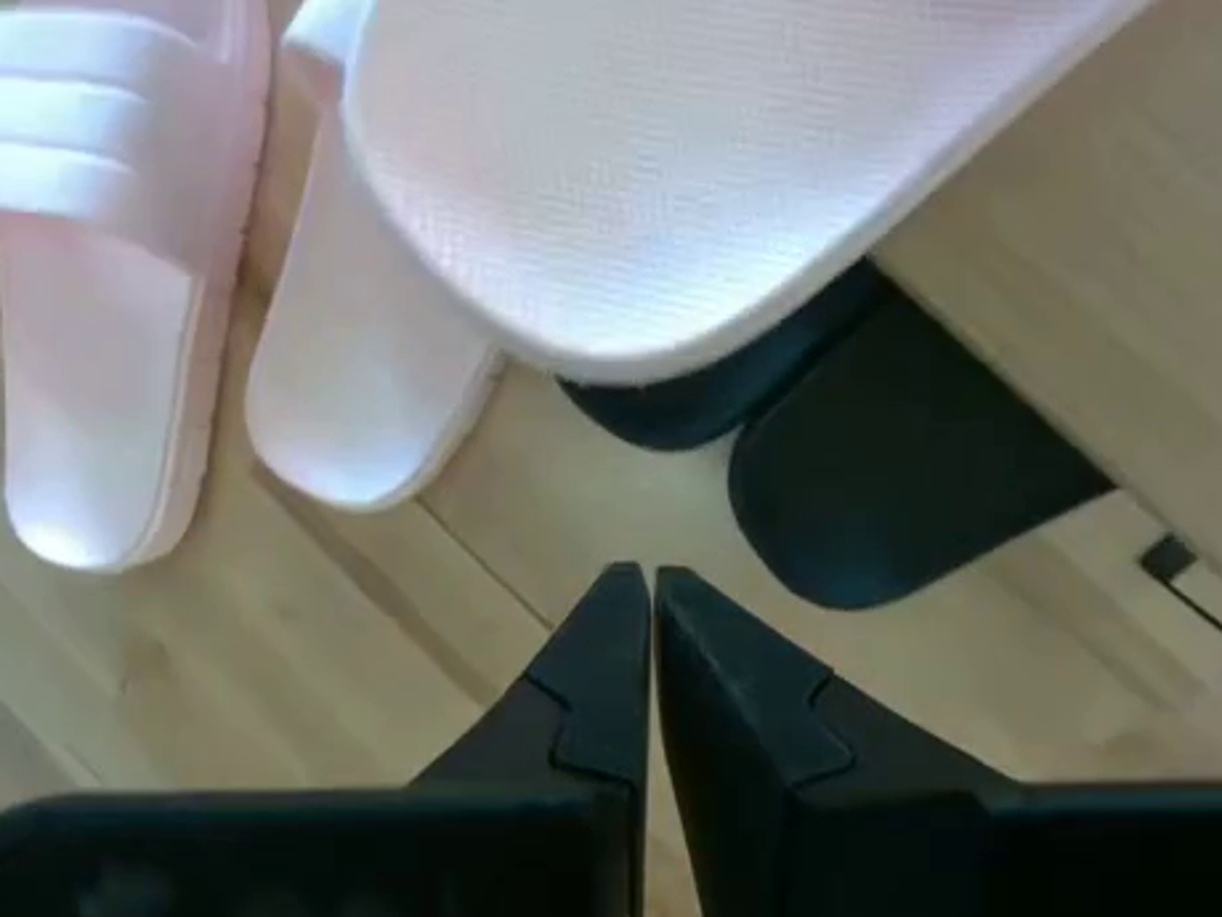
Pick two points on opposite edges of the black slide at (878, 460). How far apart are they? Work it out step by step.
Real span ≈ 7.2 cm
Edges: (802, 380), (970, 557)
Apparent span = sqrt((970 - 802)^2 + (557 - 380)^2) = 244 px
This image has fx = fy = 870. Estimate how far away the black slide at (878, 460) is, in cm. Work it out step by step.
Depth = focal length * real span / apparent span = 870 * 7.2 / 244 = 25.7 cm
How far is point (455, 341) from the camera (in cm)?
30.4
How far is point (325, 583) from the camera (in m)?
0.341
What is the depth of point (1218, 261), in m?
0.131
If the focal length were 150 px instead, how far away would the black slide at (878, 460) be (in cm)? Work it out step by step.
Depth = focal length * real span / apparent span = 150 * 7.2 / 244 = 4.4 cm
